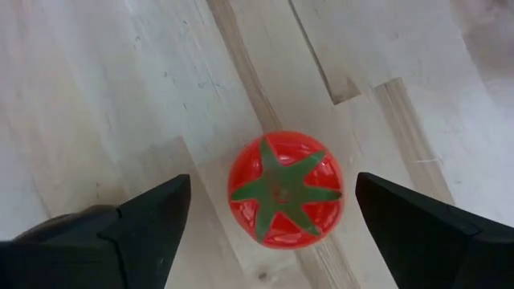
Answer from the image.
**Question:** How far would my fingertips travel in a straight line to get to the red tomato-like fruit at 285,189 in inches?
**Answer:** 0.2 in

